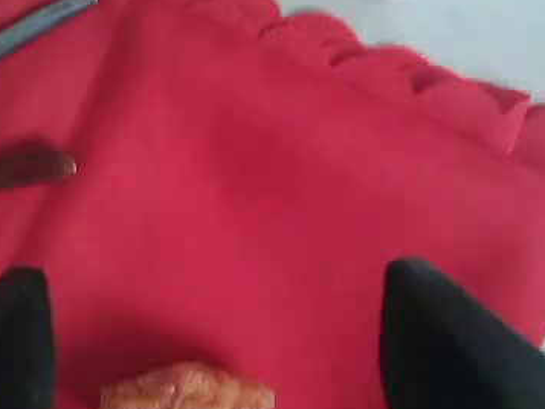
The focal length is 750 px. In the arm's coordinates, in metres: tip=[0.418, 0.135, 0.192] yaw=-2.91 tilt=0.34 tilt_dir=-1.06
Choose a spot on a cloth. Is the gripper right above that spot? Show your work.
Cloth: pixel (257, 170)
Spot straight below the gripper: (248, 174)
Gap right in the picture: about 0.004 m
Gap up in the picture: about 0.002 m
Picture right, in the arm's axes = (cos(yaw), sin(yaw)) = (cos(-2.91), sin(-2.91)) = (-0.973, -0.230)
Picture up, in the arm's axes = (-sin(yaw), cos(yaw)) = (0.230, -0.973)
Move = gap right * picture right + gap up * picture up = 0.004 * (-0.973, -0.230) + 0.002 * (0.230, -0.973) = (-0.003, -0.003) m
New position = tip + move = (0.418, 0.135) + (-0.003, -0.003) = (0.415, 0.132) m
Distance to move = sqrt((-0.003)^2 + (-0.003)^2) = 0.004 m
Lined up (within 0.02 m)? 0.004 < 0.02, so yes
